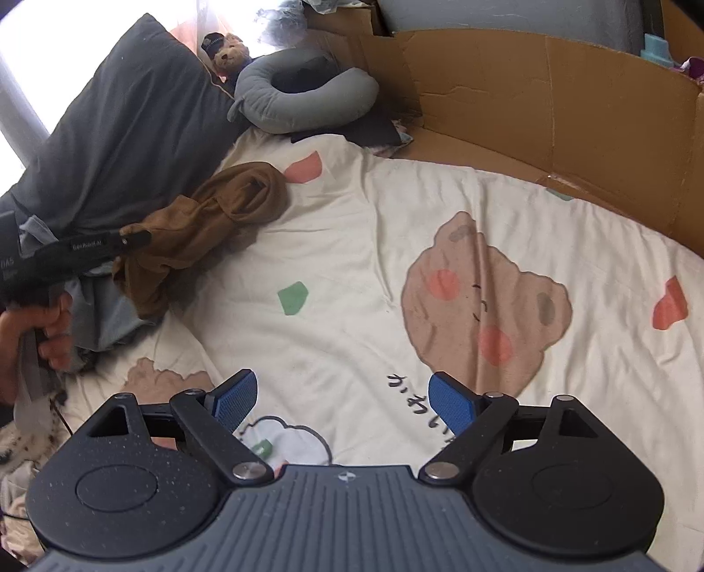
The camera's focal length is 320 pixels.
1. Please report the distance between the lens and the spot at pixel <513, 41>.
Around 289mm
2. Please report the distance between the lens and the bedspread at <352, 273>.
Around 386mm
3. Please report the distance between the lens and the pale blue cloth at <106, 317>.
Around 444mm
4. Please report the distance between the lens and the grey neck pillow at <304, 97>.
Around 508mm
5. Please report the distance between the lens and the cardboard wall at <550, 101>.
Around 313mm
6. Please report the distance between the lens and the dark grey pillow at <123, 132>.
Around 490mm
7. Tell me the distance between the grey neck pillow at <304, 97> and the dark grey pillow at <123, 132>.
Around 384mm
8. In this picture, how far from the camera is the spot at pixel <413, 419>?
Around 259mm
